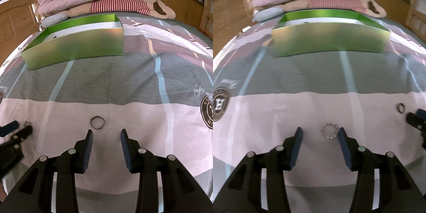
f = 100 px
Depth of the open green box located at 76,42 from the viewer? Measure in centimeters. 17.9 centimeters or so.
From where this photo was taken, how far away is the bedsheet located at 141,78? Measure in centimeters. Estimated at 17.7 centimeters.
Pixel 163,37 and pixel 116,134: which is further from the camera? Pixel 163,37 is further away.
Please tell me the depth of pixel 88,157 as seen from the camera. Measure in centimeters. Pixel 88,157 sits about 8.7 centimeters away.
Find the depth of pixel 79,46. Measure in centimeters. Maybe 18.8 centimeters.
